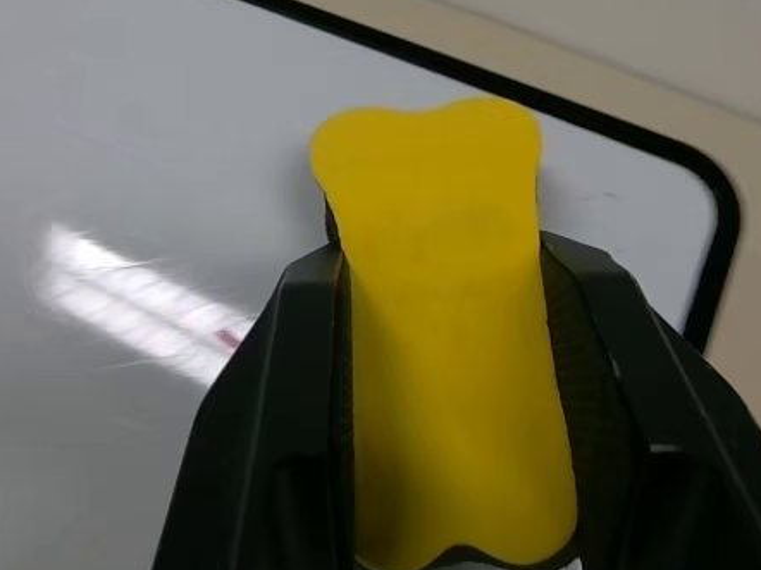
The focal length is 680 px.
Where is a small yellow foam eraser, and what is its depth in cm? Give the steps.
Position in the image: (445, 326)
Endpoints: (421, 111), (467, 546)
Span in the image = sqrt((467 - 421)^2 + (546 - 111)^2) = 437 px
True span: about 6.1 cm
Depth = focal length * true span / span in the image = 680 * 6.1 / 437 = 9.5 cm
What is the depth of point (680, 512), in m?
0.063
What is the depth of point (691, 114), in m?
0.132
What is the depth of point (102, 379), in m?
0.114
